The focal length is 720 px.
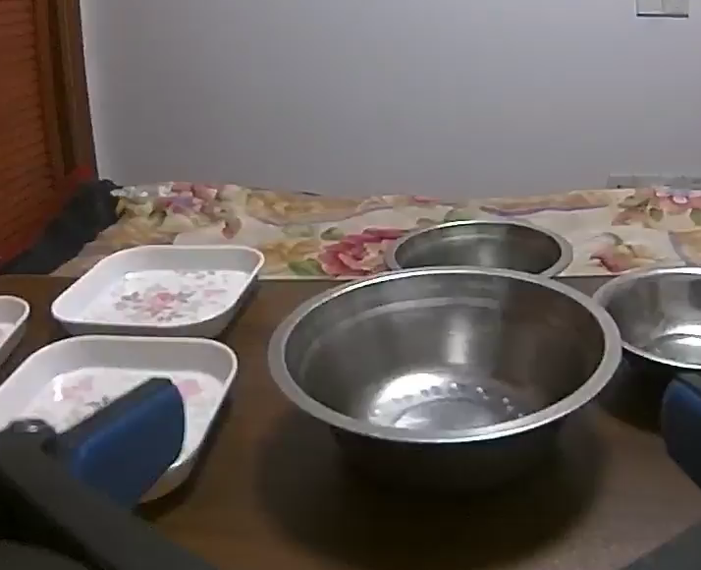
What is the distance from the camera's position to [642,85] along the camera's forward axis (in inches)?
82.82

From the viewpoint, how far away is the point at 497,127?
88.60 inches

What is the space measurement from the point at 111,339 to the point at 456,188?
198.5cm

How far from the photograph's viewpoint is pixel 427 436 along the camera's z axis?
11.34 inches

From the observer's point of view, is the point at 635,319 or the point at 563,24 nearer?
the point at 635,319

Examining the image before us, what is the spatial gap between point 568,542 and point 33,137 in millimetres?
1411

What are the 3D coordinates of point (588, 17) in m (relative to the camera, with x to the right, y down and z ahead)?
(0.731, -0.824, 2.057)

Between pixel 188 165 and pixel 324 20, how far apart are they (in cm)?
71.3

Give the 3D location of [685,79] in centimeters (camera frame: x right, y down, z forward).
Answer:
(105.8, -64.2, 206.3)

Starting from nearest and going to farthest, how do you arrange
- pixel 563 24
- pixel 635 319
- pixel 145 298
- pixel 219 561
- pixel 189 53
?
pixel 219 561, pixel 635 319, pixel 145 298, pixel 563 24, pixel 189 53

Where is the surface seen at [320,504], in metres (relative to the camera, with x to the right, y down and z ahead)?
(-0.016, 0.106, 0.341)

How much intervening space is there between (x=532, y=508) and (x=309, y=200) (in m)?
1.430

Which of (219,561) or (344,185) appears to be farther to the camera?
(344,185)

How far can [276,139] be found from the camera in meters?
2.414

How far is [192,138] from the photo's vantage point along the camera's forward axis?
247.4 cm

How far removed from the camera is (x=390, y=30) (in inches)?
86.47

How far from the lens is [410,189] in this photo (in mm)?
2391

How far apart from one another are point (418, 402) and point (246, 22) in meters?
2.118

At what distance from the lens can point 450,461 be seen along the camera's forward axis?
1.001 feet

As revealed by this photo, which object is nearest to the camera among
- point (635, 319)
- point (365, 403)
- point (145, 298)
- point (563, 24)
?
point (365, 403)

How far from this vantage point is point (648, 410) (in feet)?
1.244

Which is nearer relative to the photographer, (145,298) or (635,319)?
(635,319)

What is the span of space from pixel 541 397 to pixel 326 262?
0.989 metres
